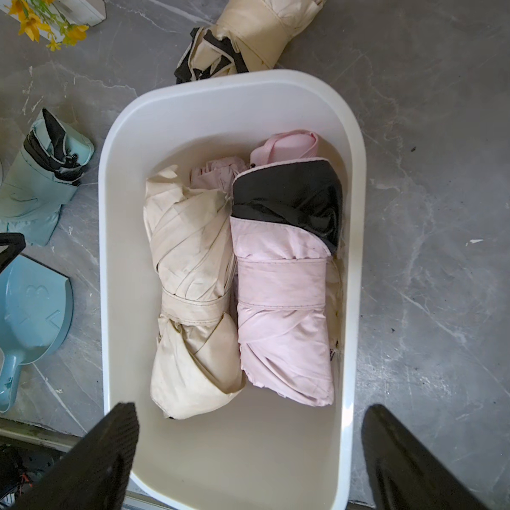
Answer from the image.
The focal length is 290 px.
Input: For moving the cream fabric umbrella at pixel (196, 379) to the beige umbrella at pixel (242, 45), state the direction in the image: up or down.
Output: Up.
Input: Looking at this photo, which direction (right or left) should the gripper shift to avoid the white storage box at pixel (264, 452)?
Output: Left.
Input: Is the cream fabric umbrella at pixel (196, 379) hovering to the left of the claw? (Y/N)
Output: Y.
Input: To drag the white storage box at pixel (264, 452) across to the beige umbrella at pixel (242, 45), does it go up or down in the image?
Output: Up.
